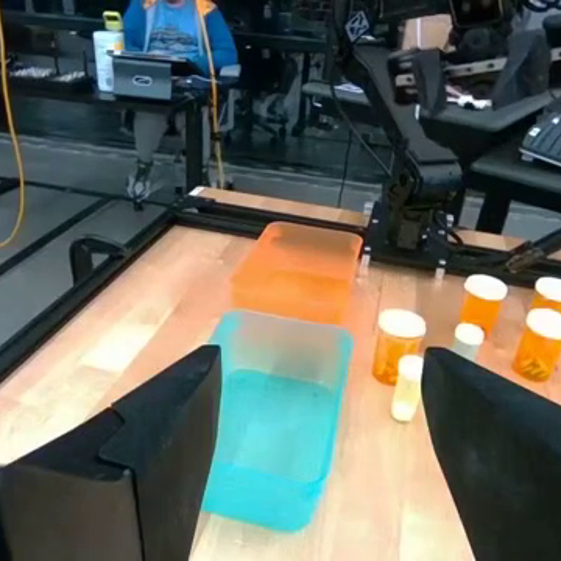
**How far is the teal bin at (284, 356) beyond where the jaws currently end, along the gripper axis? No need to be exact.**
0.36 m.

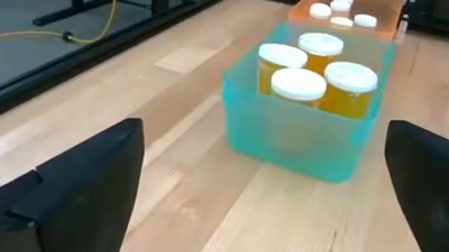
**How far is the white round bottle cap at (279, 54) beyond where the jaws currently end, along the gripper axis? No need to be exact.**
0.28 m.

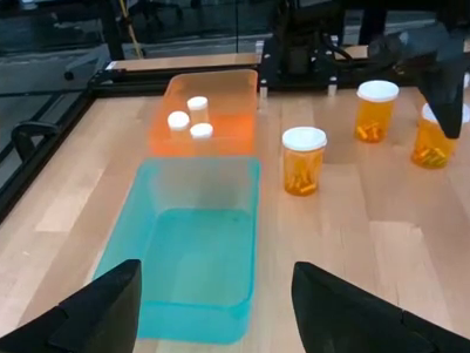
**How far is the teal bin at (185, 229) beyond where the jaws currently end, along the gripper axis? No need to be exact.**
0.30 m.

